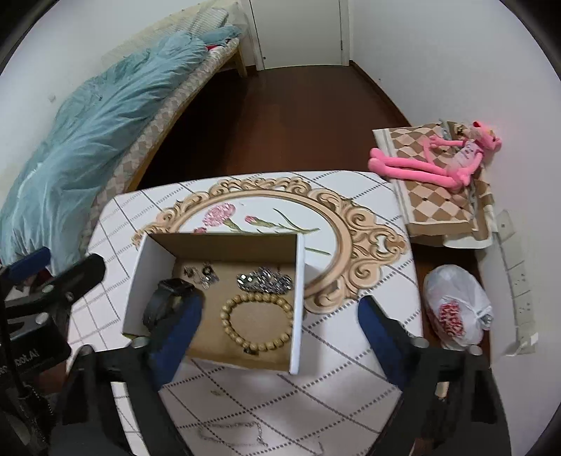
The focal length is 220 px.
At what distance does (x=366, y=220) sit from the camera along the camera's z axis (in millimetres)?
268

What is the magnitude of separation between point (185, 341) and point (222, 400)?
0.166 metres

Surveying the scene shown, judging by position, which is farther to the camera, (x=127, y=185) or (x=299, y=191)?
(x=127, y=185)

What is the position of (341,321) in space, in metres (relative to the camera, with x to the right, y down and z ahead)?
(0.068, 0.089, 0.215)

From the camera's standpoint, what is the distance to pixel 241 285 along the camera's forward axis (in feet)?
0.803

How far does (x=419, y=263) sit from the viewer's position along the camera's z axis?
25.24 inches

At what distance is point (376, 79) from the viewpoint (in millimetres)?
1171

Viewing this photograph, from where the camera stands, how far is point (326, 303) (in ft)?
0.746

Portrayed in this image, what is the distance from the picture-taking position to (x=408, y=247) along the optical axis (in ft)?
0.800

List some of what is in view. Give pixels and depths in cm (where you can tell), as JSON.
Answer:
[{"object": "thin chain necklace", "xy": [231, 433]}, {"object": "wooden bead bracelet", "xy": [258, 323]}, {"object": "black watch", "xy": [165, 302], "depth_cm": 19.7}, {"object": "cardboard box", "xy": [224, 253], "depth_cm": 24.1}, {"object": "silver chain bracelet", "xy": [265, 279]}]

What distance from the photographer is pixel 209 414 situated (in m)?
0.177

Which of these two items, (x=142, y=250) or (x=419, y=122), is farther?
(x=419, y=122)

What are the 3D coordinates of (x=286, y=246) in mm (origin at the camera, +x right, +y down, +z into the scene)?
(8, 8, 213)

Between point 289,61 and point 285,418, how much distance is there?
7.981ft

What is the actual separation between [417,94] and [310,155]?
68.9cm

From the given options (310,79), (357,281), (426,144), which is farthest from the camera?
(310,79)

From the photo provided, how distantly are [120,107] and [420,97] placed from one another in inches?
49.29

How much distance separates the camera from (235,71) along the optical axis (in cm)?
166.6
